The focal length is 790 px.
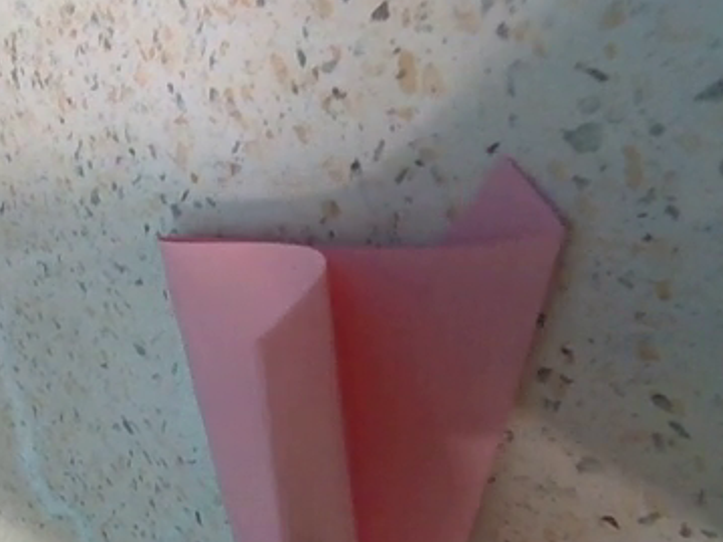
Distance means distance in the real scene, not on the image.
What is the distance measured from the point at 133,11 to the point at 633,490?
0.11m

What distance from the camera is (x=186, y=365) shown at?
16.4 centimetres

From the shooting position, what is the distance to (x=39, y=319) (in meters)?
0.21

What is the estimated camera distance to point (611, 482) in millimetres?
105

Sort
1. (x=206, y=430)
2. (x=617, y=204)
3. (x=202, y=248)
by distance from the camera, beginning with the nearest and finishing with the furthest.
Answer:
(x=617, y=204) → (x=202, y=248) → (x=206, y=430)

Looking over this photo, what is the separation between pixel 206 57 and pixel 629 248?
76mm

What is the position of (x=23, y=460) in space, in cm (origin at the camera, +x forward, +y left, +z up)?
(24.8, 11.2, -6.2)

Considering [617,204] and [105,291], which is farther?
[105,291]

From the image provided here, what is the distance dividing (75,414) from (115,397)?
0.03m

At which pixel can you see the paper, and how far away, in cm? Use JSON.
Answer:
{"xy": [427, 375], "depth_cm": 11.6}

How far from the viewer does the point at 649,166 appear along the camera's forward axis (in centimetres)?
9.1

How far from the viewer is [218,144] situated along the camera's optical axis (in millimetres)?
137

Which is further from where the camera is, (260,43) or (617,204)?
(260,43)

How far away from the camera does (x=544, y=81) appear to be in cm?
9.6

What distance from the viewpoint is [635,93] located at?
0.294 ft

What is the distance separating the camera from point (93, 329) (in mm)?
187

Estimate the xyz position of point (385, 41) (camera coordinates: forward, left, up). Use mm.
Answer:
(109, -3, 31)

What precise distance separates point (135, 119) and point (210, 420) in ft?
0.20
